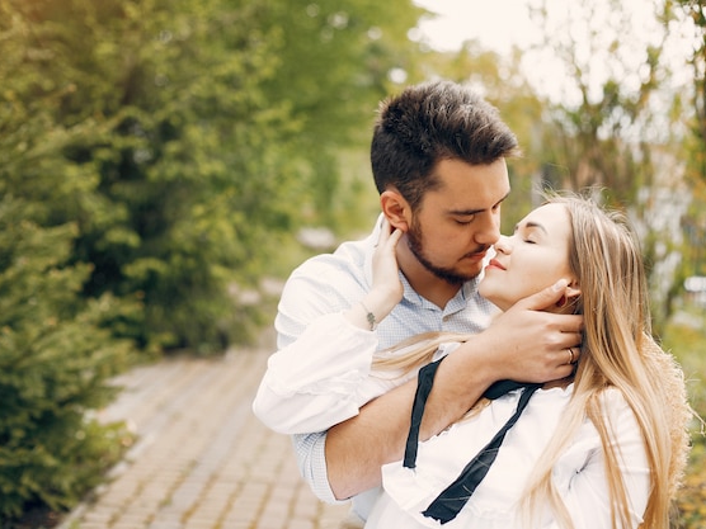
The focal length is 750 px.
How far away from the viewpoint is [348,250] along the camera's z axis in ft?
8.26

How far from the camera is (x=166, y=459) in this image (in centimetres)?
539

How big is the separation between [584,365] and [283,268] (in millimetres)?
8702

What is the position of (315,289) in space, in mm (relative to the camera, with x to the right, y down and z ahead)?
(-114, 77, 2280)

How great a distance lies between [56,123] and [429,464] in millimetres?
7488

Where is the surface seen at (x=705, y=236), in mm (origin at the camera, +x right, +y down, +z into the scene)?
(2618, -208, 5514)

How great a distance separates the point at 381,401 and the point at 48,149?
3.10m

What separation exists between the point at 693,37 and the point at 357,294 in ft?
6.62

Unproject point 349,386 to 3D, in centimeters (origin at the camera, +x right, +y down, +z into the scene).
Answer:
(-1, 31, 191)

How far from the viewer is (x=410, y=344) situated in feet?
7.28

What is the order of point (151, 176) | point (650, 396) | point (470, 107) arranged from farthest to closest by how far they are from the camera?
1. point (151, 176)
2. point (470, 107)
3. point (650, 396)

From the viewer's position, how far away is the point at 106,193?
862 cm

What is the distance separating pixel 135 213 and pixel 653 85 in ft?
19.5

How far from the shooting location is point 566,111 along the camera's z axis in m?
5.60

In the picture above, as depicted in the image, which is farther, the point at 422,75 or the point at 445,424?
the point at 422,75

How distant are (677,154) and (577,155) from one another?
0.79 metres

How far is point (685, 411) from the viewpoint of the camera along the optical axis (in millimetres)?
2066

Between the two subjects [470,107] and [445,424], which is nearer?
[445,424]

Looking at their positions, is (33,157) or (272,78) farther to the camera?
(272,78)

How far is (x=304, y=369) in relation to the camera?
1.88 metres

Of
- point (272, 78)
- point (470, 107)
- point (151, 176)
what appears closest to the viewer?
point (470, 107)

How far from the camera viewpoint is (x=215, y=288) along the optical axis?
9.20 m

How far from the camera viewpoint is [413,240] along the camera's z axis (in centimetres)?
242
